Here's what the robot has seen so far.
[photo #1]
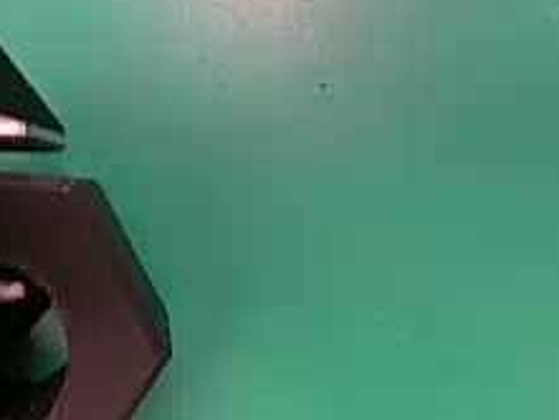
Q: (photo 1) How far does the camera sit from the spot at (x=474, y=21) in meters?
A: 0.203 m
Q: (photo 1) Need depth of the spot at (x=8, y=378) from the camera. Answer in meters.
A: 0.175 m
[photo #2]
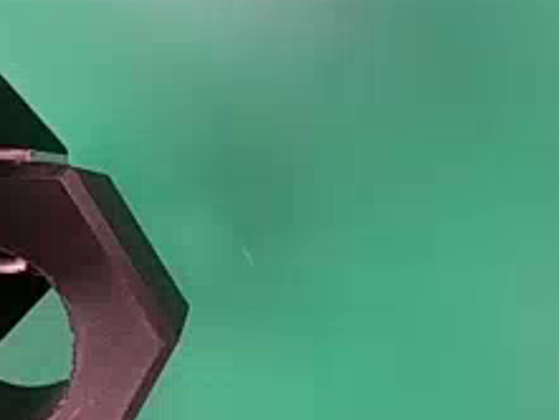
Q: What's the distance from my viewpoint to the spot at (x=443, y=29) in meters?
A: 0.279 m
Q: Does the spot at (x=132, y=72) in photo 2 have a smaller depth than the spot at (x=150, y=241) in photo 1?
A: nope
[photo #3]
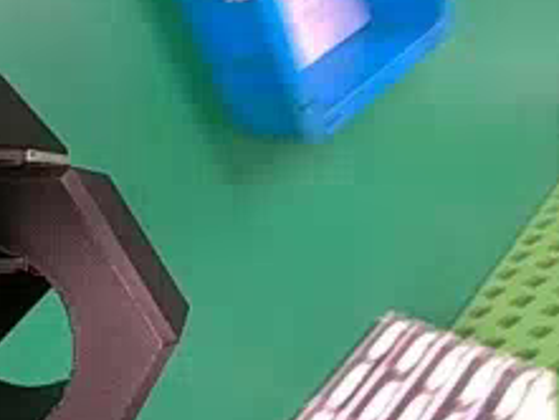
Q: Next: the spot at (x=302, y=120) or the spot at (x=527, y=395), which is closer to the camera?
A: the spot at (x=302, y=120)
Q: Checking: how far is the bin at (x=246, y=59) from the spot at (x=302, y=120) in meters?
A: 0.066 m
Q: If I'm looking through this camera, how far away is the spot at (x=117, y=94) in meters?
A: 0.433 m
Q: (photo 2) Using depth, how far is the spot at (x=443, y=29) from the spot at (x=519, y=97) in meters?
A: 0.060 m
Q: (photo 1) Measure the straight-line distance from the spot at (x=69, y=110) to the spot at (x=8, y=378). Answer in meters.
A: 0.088 m
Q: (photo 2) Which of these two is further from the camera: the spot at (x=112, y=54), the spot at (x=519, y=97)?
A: the spot at (x=519, y=97)
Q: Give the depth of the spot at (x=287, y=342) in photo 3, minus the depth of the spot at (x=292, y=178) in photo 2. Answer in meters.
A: 0.356 m
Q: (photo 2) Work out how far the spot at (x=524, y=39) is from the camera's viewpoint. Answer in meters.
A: 0.293 m
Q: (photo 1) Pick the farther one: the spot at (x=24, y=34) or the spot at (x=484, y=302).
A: the spot at (x=484, y=302)
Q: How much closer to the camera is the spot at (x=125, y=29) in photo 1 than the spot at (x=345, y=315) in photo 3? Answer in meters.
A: 0.513 m
